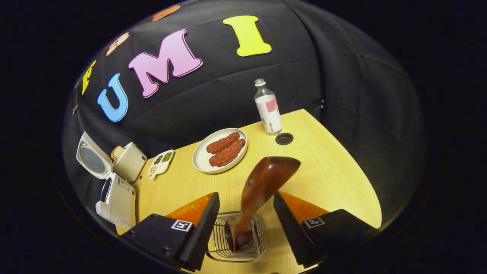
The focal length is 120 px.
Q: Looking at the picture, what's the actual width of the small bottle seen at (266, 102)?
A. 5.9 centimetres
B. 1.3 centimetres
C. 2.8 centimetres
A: A
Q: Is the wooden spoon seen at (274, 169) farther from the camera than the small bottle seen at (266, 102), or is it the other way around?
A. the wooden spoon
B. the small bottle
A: B
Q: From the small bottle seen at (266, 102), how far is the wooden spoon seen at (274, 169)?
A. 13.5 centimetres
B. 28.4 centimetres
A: B
